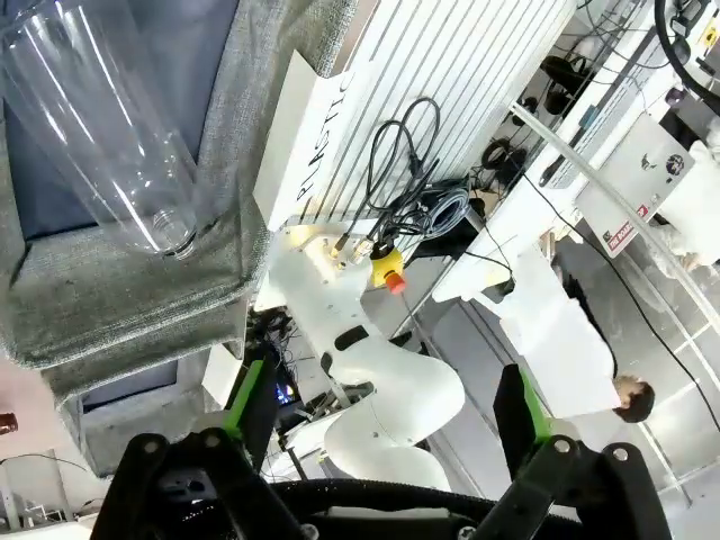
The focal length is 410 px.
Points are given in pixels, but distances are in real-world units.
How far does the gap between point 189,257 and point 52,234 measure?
129mm

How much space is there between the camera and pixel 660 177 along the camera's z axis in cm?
79.5

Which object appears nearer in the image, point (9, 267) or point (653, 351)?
point (9, 267)

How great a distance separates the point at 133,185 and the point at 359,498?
281 millimetres

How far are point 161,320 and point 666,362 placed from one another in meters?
3.145

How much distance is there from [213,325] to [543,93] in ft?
2.416

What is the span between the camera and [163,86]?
233 millimetres

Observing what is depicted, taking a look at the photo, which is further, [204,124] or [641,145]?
[641,145]

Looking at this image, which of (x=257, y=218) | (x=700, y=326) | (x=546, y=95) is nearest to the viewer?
(x=257, y=218)

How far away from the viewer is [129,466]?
0.080 metres

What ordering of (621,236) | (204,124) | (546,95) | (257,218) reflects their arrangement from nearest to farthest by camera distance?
(204,124)
(257,218)
(546,95)
(621,236)

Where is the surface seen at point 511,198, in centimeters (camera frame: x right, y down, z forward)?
(29.9, -15.3, 76.0)

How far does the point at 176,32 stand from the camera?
21.0 cm

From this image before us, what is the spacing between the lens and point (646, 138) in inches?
32.04

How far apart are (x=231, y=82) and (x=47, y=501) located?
736mm

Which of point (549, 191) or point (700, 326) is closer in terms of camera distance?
point (549, 191)

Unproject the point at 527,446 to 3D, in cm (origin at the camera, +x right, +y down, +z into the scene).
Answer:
(4.8, 4.9, 10.4)

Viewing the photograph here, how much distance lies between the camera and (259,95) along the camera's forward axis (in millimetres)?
274

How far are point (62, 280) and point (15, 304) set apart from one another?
0.052m

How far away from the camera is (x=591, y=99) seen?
25.73 inches

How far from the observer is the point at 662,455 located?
7.445 ft

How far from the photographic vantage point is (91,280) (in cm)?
30.0

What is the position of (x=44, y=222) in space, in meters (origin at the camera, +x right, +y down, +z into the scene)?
(-0.236, -0.040, 0.238)
